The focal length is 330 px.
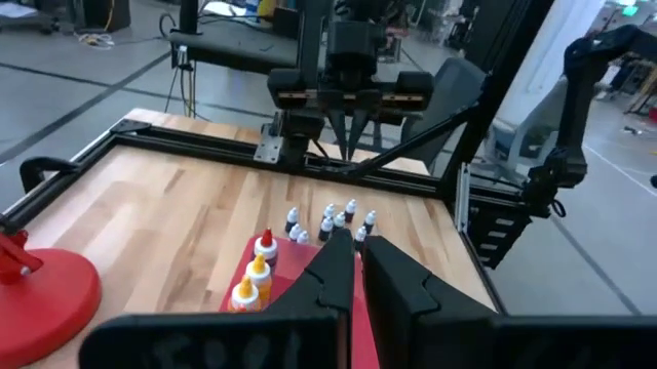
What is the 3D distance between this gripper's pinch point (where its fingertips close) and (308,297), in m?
0.050

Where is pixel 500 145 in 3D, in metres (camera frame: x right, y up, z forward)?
(1.269, 0.322, 2.483)

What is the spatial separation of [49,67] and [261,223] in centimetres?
343.9

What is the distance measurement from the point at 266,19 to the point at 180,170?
2.595ft

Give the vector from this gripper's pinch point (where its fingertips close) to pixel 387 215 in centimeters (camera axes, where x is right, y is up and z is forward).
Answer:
(10.5, -3.9, 57.6)

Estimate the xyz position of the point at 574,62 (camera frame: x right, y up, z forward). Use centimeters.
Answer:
(51.7, 26.8, 70.0)

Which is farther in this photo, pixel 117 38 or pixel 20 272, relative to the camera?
pixel 117 38

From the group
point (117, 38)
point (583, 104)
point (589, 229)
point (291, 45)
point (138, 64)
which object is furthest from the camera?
point (117, 38)

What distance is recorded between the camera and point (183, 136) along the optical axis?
0.731m

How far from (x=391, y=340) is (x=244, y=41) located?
1076 millimetres

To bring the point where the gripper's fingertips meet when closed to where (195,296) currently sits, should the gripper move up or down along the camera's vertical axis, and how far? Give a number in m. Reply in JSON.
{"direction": "down", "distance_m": 0.126}

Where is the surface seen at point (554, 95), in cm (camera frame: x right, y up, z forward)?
(164.0, 67.6, 241.6)

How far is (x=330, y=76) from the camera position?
377mm

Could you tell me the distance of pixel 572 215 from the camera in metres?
2.748

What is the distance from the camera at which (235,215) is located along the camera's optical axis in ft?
1.916

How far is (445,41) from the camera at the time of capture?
4.779 m

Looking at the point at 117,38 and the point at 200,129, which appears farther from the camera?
the point at 117,38

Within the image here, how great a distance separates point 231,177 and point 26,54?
3.591 m

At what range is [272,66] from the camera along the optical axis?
96.5cm

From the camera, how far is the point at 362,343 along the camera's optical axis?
0.434 metres

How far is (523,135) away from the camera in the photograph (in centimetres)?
245.4

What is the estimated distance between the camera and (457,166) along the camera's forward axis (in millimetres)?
738

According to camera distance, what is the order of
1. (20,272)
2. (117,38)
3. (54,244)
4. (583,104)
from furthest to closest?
(117,38)
(583,104)
(54,244)
(20,272)

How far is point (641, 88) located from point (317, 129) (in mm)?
5993

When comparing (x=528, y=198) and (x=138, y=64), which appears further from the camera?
(x=138, y=64)

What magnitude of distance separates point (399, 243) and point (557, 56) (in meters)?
3.891

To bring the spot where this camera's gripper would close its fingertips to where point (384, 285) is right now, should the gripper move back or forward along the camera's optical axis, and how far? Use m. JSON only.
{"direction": "back", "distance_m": 0.033}
